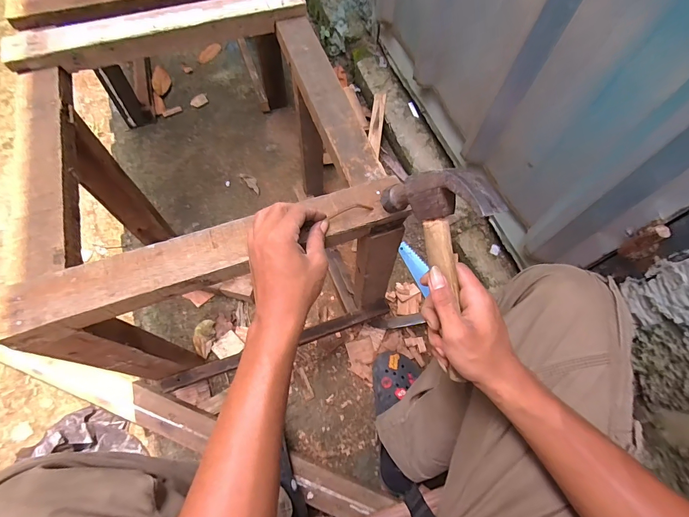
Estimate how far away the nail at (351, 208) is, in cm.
41.8
